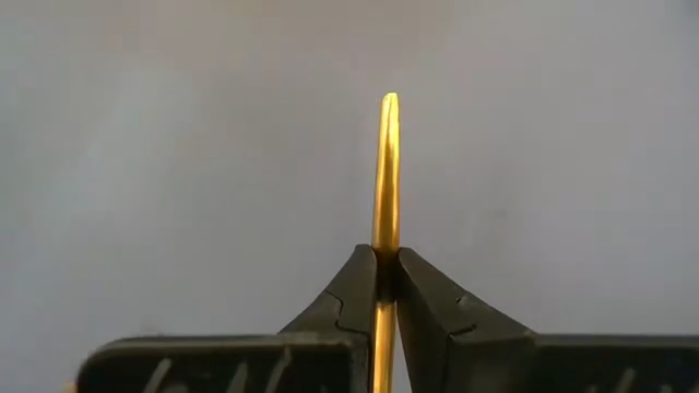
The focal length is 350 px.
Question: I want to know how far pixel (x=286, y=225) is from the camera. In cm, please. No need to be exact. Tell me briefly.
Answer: 14cm or so.

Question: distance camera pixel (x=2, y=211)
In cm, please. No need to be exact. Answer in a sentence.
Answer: Pixel (x=2, y=211) sits about 13cm away.

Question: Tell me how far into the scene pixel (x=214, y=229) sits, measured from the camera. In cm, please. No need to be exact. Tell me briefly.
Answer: Roughly 13cm from the viewpoint.

